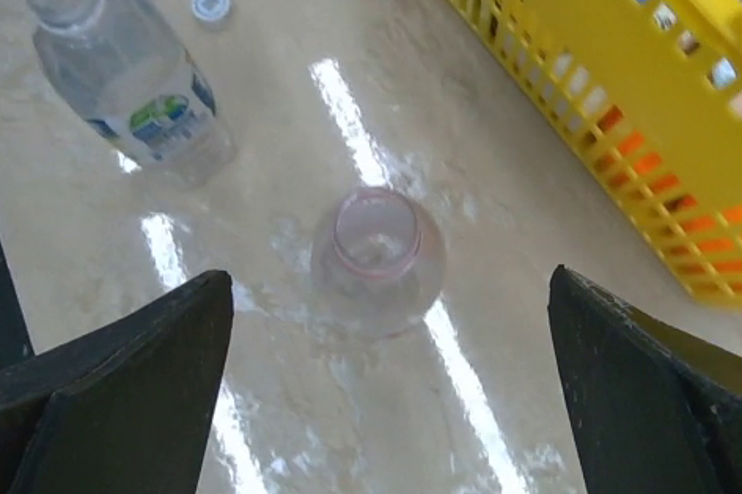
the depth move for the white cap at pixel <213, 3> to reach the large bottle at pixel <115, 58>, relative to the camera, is closer
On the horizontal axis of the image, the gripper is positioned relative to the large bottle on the right.
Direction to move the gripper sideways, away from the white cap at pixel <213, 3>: right.
